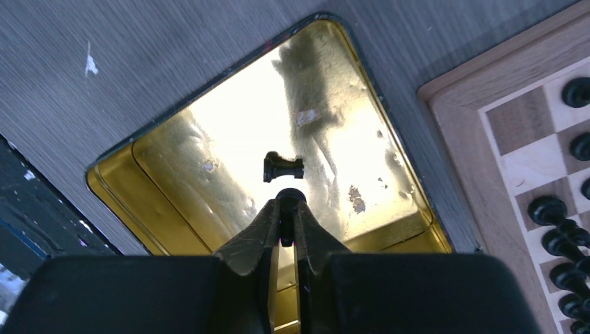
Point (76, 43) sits 19.4 cm from the camera.
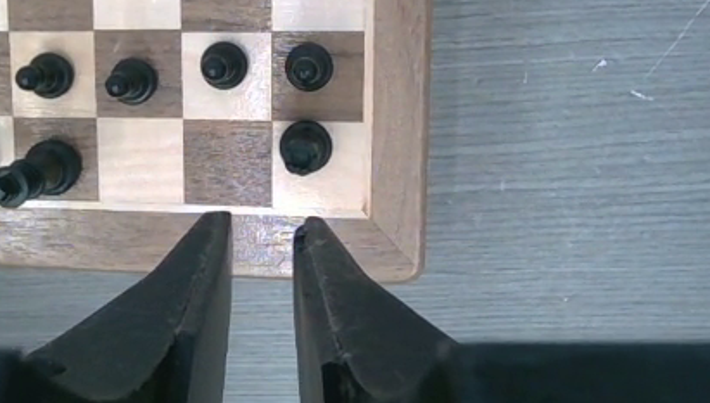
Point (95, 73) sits 24.6 cm from the camera.
